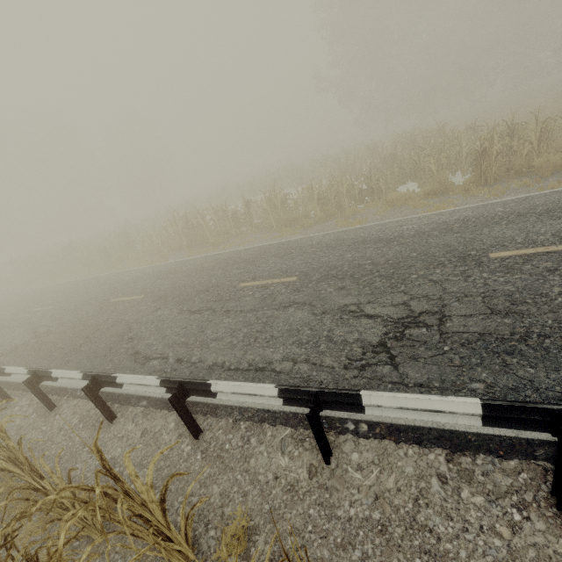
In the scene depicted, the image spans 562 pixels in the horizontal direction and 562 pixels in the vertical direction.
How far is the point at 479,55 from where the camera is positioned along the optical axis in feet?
93.8

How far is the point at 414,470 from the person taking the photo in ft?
9.61

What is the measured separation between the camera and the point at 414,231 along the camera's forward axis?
7.67 m

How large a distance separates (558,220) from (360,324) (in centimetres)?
489

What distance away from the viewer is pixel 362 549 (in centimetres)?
254

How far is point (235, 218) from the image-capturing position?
48.8 feet

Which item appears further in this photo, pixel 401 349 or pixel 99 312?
pixel 99 312

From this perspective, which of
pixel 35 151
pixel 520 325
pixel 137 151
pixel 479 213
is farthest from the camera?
pixel 137 151

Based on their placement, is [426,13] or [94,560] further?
[426,13]

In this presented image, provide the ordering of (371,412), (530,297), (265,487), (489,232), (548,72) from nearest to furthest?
(371,412), (265,487), (530,297), (489,232), (548,72)

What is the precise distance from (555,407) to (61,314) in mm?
13903

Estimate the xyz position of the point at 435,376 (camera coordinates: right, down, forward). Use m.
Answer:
(1.99, 1.23, 3.62)

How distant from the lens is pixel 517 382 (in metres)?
3.23

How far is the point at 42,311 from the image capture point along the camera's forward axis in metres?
12.3

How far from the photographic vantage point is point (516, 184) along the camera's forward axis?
881 cm

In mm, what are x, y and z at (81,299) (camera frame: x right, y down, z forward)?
(-8631, 778, 12141)

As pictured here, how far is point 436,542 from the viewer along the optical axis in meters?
2.43

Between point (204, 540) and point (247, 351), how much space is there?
8.89 ft

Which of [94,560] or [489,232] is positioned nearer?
[94,560]

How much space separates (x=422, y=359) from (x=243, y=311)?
3.95 meters

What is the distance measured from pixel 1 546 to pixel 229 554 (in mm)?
1883
